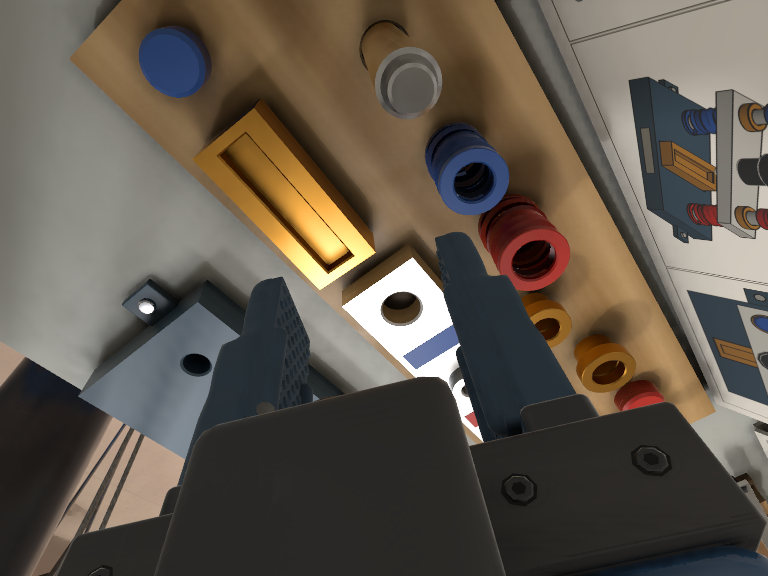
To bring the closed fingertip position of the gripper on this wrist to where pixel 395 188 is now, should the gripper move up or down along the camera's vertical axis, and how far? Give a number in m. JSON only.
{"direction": "up", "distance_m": 0.052}

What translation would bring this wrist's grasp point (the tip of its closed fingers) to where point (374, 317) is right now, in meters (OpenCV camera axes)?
(0.000, 0.015, 0.111)

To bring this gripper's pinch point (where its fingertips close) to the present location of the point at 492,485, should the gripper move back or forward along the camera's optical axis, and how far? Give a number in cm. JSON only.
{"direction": "back", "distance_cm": 9.2}

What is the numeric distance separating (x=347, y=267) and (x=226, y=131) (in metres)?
0.084

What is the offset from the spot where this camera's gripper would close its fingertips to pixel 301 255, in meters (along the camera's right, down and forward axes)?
(-0.036, -0.017, 0.079)

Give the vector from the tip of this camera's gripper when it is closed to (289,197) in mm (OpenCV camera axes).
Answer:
(-40, -44, 70)

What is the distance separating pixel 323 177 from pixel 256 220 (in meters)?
0.038

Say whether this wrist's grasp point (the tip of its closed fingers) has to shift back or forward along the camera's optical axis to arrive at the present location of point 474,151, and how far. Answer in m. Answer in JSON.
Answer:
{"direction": "forward", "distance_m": 0.037}

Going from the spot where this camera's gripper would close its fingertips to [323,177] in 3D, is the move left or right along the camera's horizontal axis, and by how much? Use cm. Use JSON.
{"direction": "left", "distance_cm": 2.4}

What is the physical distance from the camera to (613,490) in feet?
0.202

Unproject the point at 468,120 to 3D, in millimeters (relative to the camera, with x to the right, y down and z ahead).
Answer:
(41, -80, 230)

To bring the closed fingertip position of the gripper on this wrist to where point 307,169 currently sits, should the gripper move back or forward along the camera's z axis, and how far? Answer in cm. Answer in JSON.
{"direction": "forward", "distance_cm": 5.8}

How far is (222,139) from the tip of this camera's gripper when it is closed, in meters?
0.102

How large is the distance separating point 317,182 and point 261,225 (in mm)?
34

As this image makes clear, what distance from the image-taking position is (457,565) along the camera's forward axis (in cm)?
3.8

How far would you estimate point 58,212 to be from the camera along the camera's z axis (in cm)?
25.7

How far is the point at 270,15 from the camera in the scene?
0.656 ft

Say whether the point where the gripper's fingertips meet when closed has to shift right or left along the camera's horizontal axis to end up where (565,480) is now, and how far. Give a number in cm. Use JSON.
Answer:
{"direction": "right", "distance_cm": 2.9}

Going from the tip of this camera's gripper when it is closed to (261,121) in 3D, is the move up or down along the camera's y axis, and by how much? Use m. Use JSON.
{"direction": "up", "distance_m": 0.071}

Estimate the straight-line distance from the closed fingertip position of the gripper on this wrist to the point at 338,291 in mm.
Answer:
120
